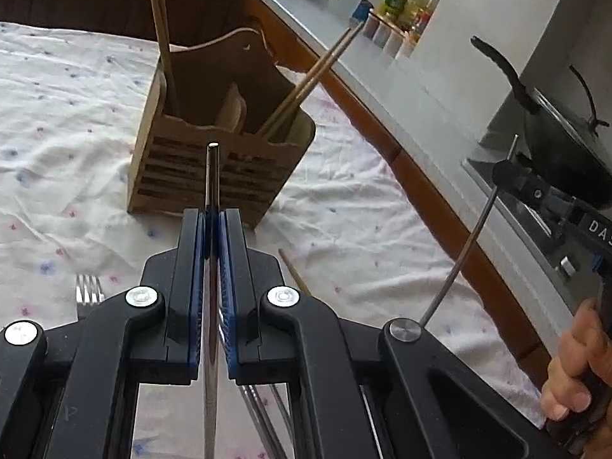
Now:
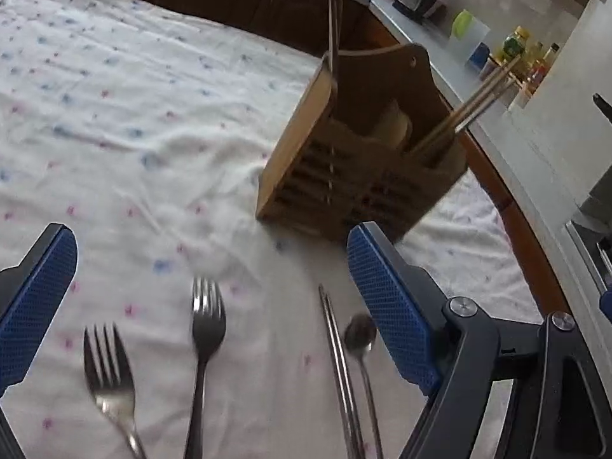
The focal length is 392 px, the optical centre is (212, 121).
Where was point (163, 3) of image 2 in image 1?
[38, 12]
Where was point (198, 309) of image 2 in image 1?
[81, 301]
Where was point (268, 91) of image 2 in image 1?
[133, 88]
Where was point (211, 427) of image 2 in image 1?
hidden
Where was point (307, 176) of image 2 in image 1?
[161, 168]
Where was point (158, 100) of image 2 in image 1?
[29, 118]
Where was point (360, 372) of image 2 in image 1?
hidden
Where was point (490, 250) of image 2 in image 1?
[378, 201]
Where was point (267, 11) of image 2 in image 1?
[144, 1]
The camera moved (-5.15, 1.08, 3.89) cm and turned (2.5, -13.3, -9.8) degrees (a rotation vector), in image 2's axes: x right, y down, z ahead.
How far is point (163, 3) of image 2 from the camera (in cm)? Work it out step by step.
In image 1: (38, 12)
Lens distortion: too large to triangulate
Estimated depth ~ 130.7 cm
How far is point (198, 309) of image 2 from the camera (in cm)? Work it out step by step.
In image 1: (81, 301)
Lens distortion: too large to triangulate
Estimated depth ~ 24.6 cm
